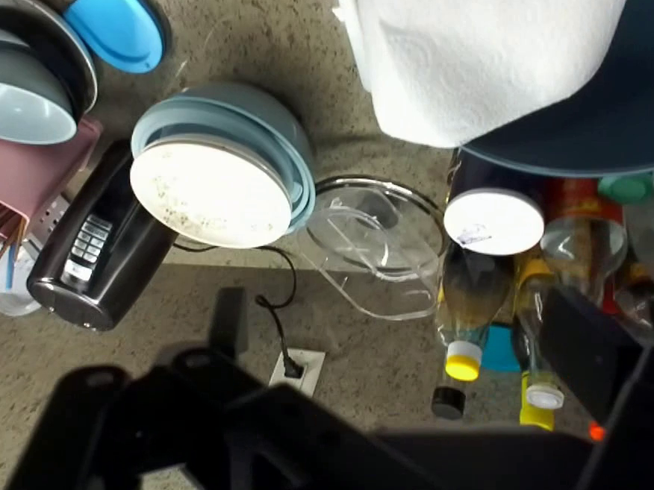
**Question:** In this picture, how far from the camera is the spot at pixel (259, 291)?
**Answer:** 92.8 centimetres.

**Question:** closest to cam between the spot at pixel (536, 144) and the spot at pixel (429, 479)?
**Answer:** The spot at pixel (429, 479).

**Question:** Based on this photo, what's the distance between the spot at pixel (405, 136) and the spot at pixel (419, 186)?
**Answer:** 22.6 centimetres.

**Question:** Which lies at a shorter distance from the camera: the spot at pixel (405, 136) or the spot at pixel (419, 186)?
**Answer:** The spot at pixel (405, 136).

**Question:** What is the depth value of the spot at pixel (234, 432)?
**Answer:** 9.2 centimetres.

